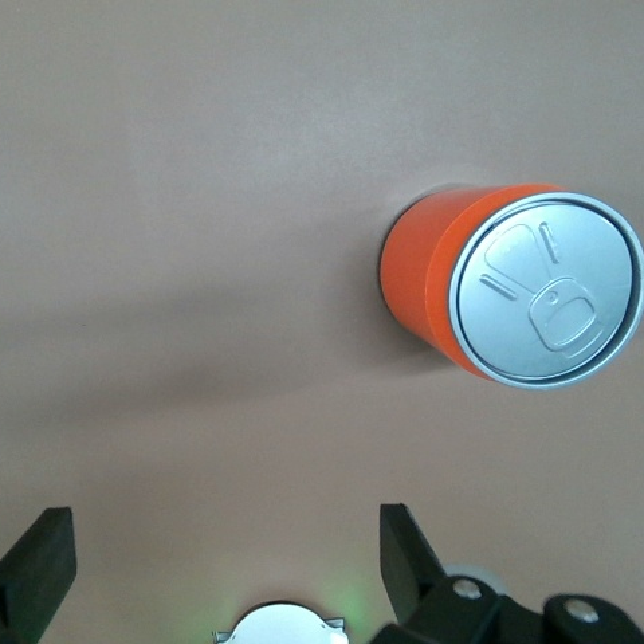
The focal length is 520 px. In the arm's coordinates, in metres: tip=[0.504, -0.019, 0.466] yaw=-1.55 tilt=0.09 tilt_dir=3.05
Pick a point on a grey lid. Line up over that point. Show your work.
Grey lid: pixel (549, 278)
Going straight down, the gripper lands at: (253, 292)
Offset right in the picture: about 0.248 m
Offset up in the picture: about 0.038 m
Picture right, in the arm's axes = (cos(yaw), sin(yaw)) = (cos(-1.55), sin(-1.55)) = (0.021, -1.000)
Picture up, in the arm's axes = (-sin(yaw), cos(yaw)) = (1.000, 0.021)
Move = offset right * picture right + offset up * picture up = 0.248 * (0.021, -1.000) + 0.038 * (1.000, 0.021) = (0.043, -0.247) m
Goal = tip + move = (0.504, -0.019) + (0.043, -0.247) = (0.547, -0.266) m
Length of the move = sqrt(0.043^2 + (-0.247)^2) = 0.251 m
Lined up to begin with (within 0.02 m)? 0.251 >= 0.02, so no
